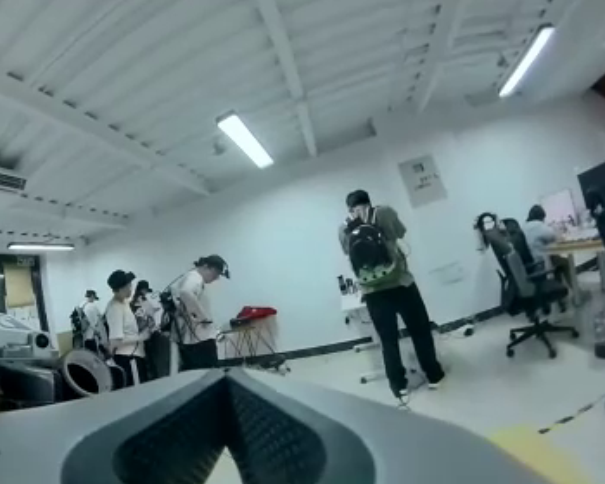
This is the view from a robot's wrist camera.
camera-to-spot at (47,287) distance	12 feet
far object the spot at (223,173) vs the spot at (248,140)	The spot at (223,173)
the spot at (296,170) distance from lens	13 feet
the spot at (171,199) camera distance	13 feet
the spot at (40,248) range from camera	10 feet
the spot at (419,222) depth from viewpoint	11 feet
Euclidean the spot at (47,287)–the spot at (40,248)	4 feet
